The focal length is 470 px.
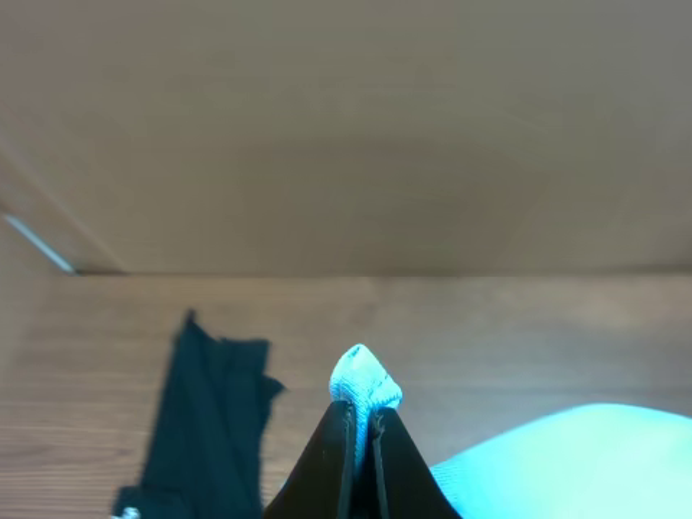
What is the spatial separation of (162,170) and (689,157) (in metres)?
0.56

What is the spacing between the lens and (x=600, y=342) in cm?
58.1

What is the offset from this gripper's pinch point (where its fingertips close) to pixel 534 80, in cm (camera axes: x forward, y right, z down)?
(29.8, 15.8, -18.8)

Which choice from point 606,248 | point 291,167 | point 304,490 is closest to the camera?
point 304,490

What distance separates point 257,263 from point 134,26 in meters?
0.35

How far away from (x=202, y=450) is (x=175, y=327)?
0.18 meters

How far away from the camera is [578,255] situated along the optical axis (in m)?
0.61

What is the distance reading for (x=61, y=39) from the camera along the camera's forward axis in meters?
0.40

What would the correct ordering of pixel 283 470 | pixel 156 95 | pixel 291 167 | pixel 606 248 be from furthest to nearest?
pixel 606 248, pixel 283 470, pixel 291 167, pixel 156 95

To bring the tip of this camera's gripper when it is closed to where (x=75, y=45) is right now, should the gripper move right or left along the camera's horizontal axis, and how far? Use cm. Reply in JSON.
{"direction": "left", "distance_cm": 23.2}

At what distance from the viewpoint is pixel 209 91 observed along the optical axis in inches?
17.00

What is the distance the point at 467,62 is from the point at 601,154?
18.1cm

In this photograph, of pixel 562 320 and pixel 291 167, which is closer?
pixel 291 167

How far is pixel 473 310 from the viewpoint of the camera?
63.0cm

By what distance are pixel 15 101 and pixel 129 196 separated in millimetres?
147

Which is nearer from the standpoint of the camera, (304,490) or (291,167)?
(304,490)

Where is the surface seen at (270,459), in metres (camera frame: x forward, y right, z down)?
(0.550, -0.088, 0.234)

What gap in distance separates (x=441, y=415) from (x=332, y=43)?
0.42 metres

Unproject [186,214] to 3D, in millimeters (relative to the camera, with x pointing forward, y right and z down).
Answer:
(594, -198, -57)

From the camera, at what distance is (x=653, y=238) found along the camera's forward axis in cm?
56.6

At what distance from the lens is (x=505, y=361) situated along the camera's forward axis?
1.911ft

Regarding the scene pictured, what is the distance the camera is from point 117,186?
22.04 inches

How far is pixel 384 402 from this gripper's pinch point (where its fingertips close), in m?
0.007

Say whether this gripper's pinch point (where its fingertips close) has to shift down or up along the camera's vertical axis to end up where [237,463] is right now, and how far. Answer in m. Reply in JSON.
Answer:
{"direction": "down", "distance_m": 0.202}

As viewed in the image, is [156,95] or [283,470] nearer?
[156,95]

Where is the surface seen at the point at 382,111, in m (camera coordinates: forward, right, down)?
(0.433, 0.034, -0.137)

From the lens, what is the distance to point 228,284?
0.70 m
